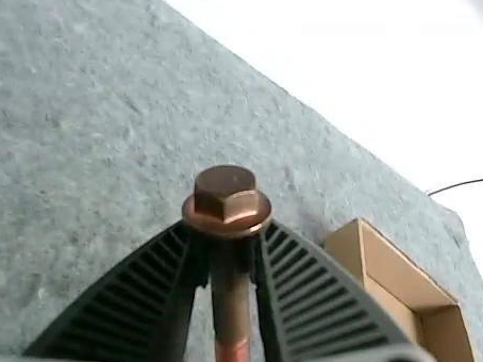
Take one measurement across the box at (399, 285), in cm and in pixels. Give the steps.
True span ≈ 15.9 cm
Opposite edges: (341, 227), (474, 360)
Span in pixels = √((474 − 341)² + (360 − 227)²) = 188 px
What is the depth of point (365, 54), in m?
0.524
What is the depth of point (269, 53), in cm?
50.5
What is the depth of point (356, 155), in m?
0.622
